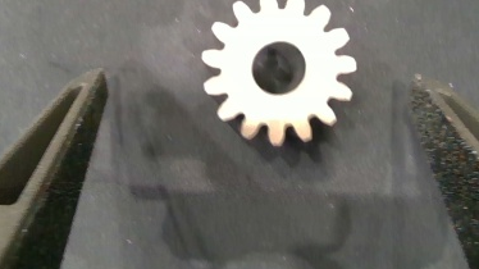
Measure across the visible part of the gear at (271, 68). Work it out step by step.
Actual size ~ 3.9 cm
Edge pixels: (217, 68), (355, 68)
Size in the image = 355 - 217 = 138 px
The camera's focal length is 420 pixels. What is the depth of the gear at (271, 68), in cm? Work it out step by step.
Distance from the camera = focal length * actual size / size in the image = 420 * 3.9 / 138 = 11.9 cm
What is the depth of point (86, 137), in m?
0.105
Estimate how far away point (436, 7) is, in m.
0.140
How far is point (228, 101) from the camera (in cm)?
11.6
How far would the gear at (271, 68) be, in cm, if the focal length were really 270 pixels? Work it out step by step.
Distance from the camera = focal length * actual size / size in the image = 270 * 3.9 / 138 = 7.6 cm
